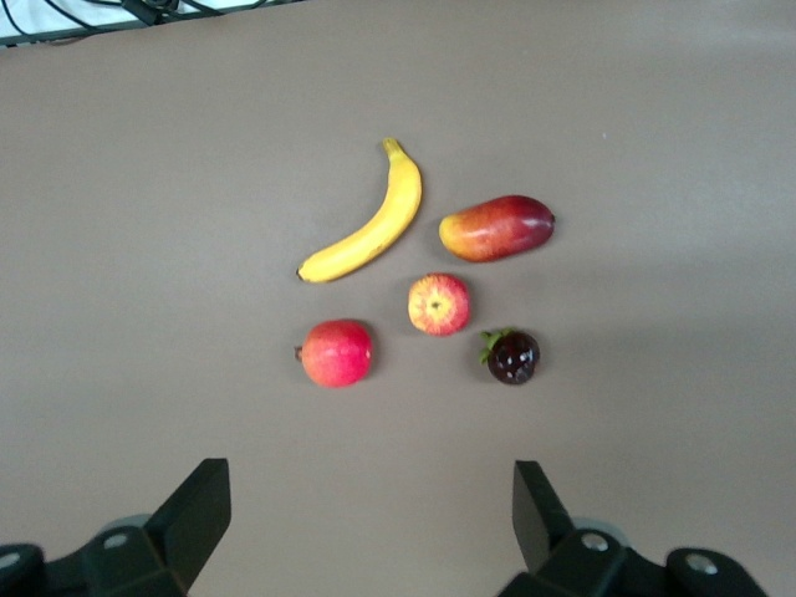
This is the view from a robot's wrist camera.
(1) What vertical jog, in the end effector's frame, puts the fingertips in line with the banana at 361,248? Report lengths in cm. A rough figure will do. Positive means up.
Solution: 9
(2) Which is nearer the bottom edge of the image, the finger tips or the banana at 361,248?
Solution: the finger tips
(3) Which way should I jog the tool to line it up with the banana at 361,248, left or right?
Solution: left
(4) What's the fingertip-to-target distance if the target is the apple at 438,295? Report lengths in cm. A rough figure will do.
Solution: 36
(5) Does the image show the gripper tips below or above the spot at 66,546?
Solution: above
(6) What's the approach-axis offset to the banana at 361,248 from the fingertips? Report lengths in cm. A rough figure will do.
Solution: 39
